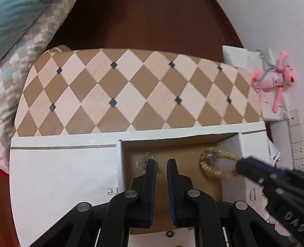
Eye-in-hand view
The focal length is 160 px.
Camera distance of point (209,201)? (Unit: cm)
6.8
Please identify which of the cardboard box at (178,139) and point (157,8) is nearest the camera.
cardboard box at (178,139)
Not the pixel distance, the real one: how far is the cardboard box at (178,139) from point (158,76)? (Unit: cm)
14.9
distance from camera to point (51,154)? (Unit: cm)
22.7
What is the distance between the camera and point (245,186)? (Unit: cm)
18.6
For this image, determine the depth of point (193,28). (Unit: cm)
102.0
